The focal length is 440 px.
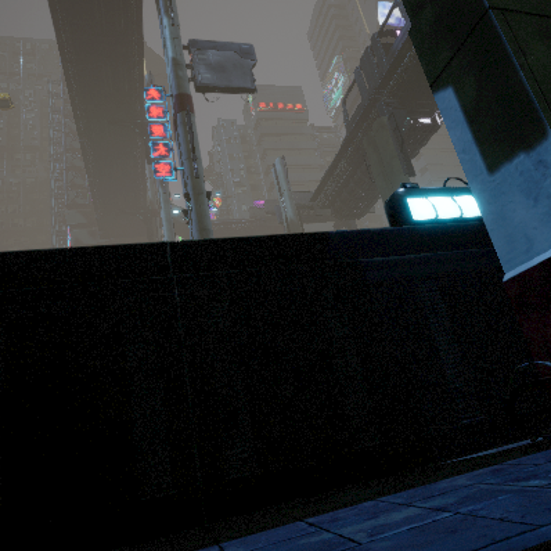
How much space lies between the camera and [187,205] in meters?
20.3

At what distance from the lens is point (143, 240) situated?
2411 inches

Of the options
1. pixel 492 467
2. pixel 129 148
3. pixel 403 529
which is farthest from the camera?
pixel 129 148

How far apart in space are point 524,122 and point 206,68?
23.6m

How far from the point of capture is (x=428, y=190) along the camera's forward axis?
4416mm

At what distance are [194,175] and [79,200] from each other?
47.2 meters

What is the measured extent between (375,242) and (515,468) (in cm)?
215

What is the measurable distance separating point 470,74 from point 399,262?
1.55m

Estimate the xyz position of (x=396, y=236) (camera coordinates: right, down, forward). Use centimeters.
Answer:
(113, -37, 409)

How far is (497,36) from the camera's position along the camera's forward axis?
9.96 ft

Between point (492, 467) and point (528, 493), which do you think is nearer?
point (528, 493)

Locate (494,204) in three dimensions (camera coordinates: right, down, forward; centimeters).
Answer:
(160, -52, 320)

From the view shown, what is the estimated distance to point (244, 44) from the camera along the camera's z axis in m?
24.9

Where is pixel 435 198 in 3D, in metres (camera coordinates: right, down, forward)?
(1.60, -0.77, 4.38)

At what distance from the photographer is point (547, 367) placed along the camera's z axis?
9.41 ft

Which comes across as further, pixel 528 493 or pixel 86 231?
pixel 86 231

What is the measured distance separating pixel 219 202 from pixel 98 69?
38.5 meters

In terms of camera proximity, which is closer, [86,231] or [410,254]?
[410,254]

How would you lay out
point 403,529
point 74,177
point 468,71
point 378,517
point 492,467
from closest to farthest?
point 403,529
point 378,517
point 492,467
point 468,71
point 74,177

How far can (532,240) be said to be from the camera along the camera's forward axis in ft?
9.59

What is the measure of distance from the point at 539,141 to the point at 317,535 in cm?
264

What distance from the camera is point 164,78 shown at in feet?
253

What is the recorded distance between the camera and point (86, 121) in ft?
127
